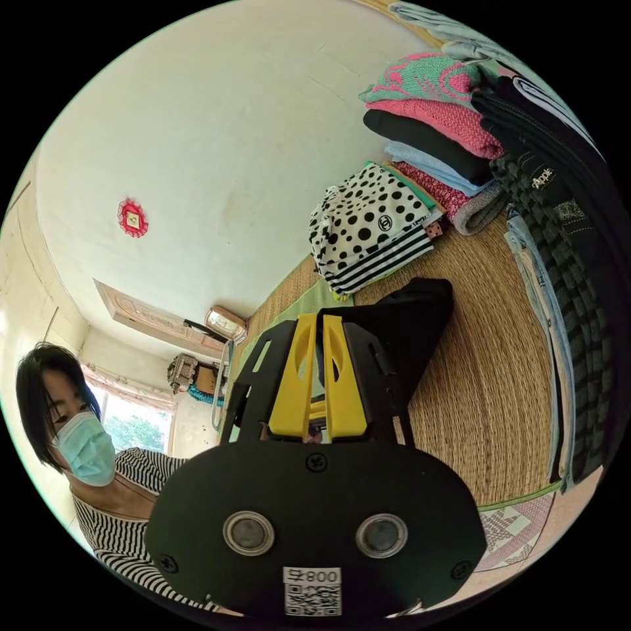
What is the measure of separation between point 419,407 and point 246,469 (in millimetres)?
347

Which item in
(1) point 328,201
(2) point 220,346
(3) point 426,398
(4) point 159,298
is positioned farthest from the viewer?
(2) point 220,346

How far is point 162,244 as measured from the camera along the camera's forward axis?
798 millimetres

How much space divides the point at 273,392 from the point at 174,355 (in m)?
3.314

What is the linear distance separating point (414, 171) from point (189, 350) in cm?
282.4

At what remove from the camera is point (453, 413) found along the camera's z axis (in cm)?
23.0

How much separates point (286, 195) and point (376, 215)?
480 mm

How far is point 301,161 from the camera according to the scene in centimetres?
53.1

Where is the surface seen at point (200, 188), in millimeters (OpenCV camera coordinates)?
(-492, -566, 581)

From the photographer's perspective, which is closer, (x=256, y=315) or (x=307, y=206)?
(x=307, y=206)

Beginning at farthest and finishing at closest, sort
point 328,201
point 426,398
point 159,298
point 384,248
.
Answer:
1. point 159,298
2. point 328,201
3. point 384,248
4. point 426,398

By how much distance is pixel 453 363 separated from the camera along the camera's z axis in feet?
0.865

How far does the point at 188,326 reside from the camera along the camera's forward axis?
5.250 ft

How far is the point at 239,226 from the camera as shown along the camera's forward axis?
2.521ft

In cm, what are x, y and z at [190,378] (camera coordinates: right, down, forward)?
(-178.1, 83.2, 223.6)

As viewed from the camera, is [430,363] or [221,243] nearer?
[430,363]

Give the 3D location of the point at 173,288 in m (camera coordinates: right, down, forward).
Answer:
(-1.047, -0.238, 1.128)

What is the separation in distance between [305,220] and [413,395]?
2.543 ft

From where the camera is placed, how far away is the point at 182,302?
1.278m

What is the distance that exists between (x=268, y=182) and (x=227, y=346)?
4.715 ft

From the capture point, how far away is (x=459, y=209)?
0.253 m

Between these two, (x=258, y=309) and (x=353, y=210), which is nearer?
(x=353, y=210)

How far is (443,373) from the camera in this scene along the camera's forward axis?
0.274 meters
